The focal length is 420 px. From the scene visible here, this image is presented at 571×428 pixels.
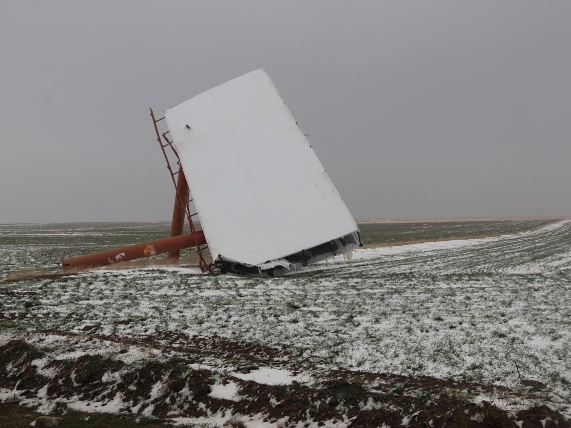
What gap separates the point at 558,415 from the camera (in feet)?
15.5

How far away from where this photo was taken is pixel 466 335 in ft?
24.5

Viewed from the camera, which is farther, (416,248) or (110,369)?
(416,248)

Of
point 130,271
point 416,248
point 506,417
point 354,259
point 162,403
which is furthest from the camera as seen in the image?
point 416,248

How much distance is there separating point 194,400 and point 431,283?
29.9 ft

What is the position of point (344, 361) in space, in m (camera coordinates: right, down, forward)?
(0.91, 2.27, 6.44)

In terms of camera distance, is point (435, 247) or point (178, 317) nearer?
point (178, 317)

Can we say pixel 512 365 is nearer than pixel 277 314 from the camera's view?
Yes

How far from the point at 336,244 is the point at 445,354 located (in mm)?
8588

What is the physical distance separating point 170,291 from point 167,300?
1.02 m

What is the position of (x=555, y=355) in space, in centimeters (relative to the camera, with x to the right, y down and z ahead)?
(412, 217, 650)

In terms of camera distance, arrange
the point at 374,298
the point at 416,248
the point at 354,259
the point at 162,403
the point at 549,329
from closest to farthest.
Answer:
the point at 162,403 < the point at 549,329 < the point at 374,298 < the point at 354,259 < the point at 416,248

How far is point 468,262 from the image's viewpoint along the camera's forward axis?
1791 centimetres

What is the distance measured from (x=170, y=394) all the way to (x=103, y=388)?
1.06 m

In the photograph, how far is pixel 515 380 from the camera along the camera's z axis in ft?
18.4

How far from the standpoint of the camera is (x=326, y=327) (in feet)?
26.5

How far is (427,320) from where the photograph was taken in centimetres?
842

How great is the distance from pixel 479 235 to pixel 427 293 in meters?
28.4

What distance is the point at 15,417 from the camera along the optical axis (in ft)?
16.1

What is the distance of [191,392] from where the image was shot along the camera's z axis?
18.1ft

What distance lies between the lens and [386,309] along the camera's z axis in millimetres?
9311

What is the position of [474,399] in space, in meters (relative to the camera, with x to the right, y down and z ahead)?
(2.24, 2.20, 5.01)

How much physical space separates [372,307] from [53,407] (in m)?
6.57
